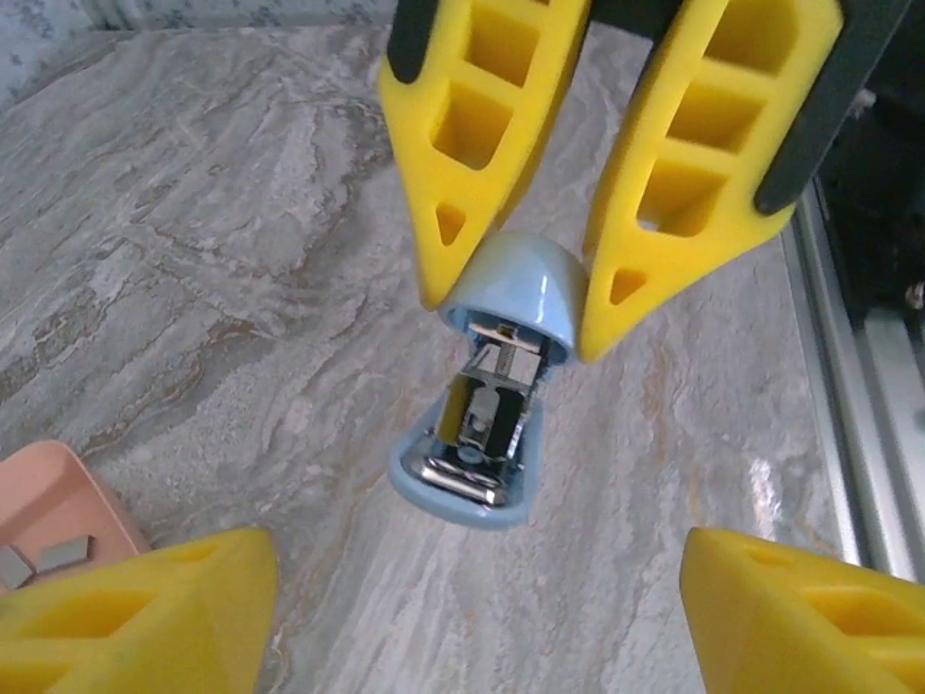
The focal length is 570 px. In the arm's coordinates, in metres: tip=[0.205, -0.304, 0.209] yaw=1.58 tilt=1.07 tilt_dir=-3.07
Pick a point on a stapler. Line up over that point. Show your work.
Stapler: at (477, 460)
Spot straight below the gripper: (530, 679)
Gap right in the picture ≈ 0.000 m
Gap up in the picture ≈ 0.016 m
Picture right, in the arm's axes = (cos(yaw), sin(yaw)) = (cos(1.58), sin(1.58)) = (-0.009, 1.000)
Picture up, in the arm's axes = (-sin(yaw), cos(yaw)) = (-1.000, -0.009)
Move = gap right × picture right + gap up × picture up = 0.000 × (-0.009, 1.000) + 0.016 × (-1.000, -0.009) = (-0.016, 0.000) m
Goal = tip + move = (0.205, -0.304) + (-0.016, 0.000) = (0.189, -0.304) m
Distance to move = √((-0.016)² + 0.000²) = 0.016 m
Lined up already (within 0.02 m)? 0.016 < 0.02, so yes
